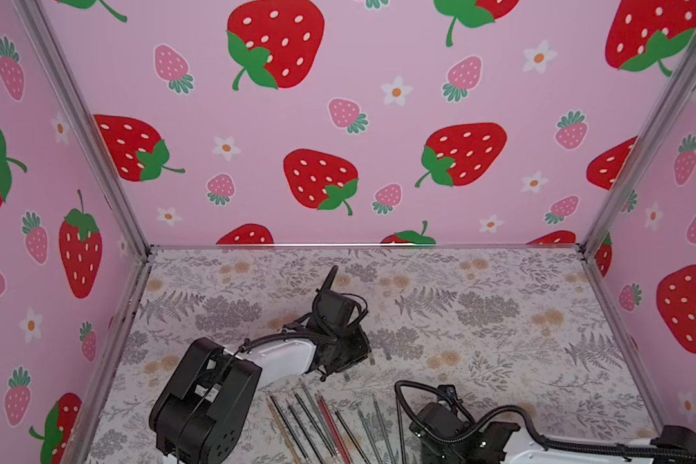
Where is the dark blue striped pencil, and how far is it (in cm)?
(288, 405), 96.2 cm
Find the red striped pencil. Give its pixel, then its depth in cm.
(346, 454), 88.8 cm
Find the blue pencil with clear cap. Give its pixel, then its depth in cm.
(329, 438), 91.2 cm
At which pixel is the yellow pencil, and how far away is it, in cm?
(275, 412), 94.7 cm
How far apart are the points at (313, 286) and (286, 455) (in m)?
0.43
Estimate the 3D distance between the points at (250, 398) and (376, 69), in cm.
69.8
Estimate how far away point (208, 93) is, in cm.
95.8
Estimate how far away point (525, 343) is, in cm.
105.5
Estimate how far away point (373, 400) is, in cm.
96.4
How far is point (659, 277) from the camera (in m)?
0.99
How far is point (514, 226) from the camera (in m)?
1.24
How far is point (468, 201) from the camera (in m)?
1.17
